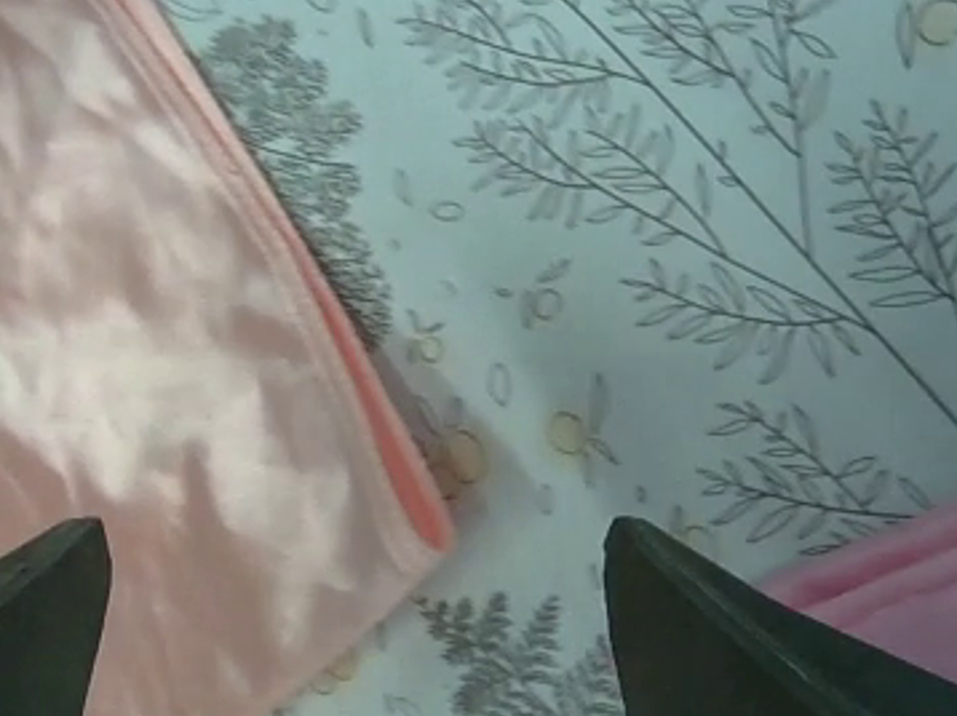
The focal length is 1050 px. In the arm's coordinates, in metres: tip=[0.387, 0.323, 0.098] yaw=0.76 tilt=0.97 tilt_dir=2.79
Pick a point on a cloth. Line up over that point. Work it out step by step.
Cloth: pixel (20, 297)
Going straight down, the gripper lands at: (561, 491)
Gap right in the image ≈ -0.162 m
Gap up in the image ≈ 0.045 m
Image right, in the arm's axes = (cos(yaw), sin(yaw)) = (cos(0.76), sin(0.76)) = (0.725, 0.689)
Image up, in the arm's axes = (-sin(yaw), cos(yaw)) = (-0.689, 0.725)
Move = gap right × image right + gap up × image up = -0.162 × (0.725, 0.689) + 0.045 × (-0.689, 0.725) = (-0.148, -0.079) m
Goal = tip + move = (0.387, 0.323) + (-0.148, -0.079) = (0.239, 0.244) m
Length of the move = √((-0.148)² + (-0.079)²) = 0.168 m
Already lined up (within 0.02 m)? 0.168 ≥ 0.02, so no
